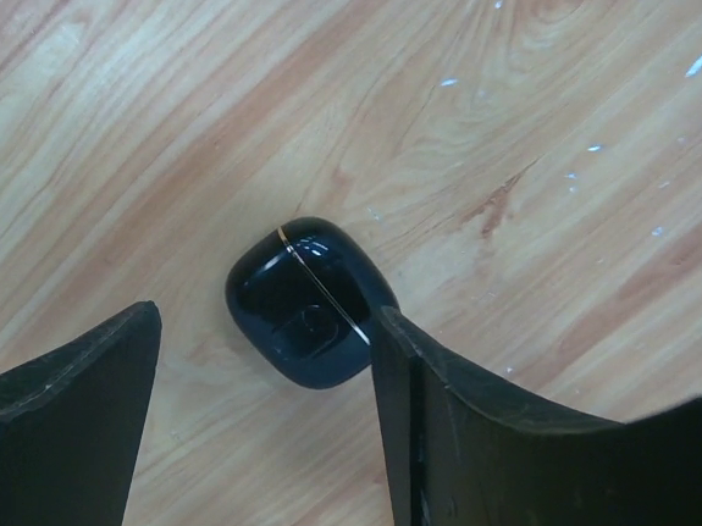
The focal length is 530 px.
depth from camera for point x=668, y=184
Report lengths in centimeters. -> I'd say 18.9 cm.
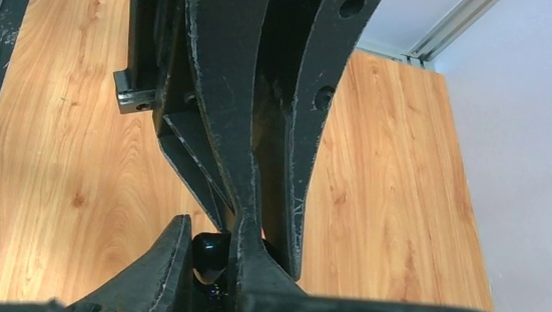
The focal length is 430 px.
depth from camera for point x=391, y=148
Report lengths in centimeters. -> I'd say 71.1 cm.
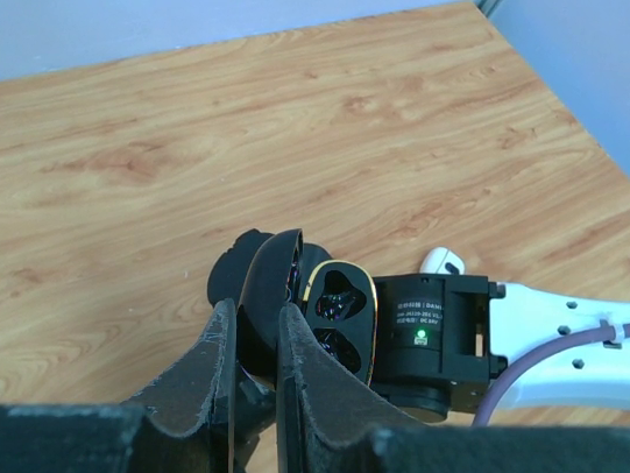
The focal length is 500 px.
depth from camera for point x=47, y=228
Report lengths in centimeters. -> I'd say 46.6 cm.
